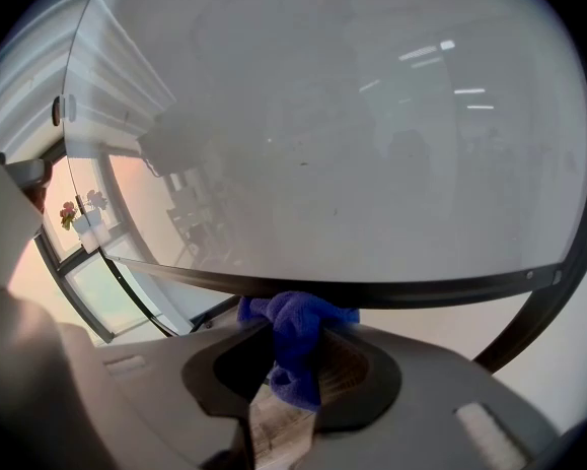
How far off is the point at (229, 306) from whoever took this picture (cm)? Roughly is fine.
112 centimeters
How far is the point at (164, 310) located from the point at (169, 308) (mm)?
42 millimeters
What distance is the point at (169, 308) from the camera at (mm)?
853 millimeters
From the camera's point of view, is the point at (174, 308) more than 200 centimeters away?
no
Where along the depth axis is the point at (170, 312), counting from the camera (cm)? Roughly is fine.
86 centimeters
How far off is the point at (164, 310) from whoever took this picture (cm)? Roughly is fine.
83 centimeters
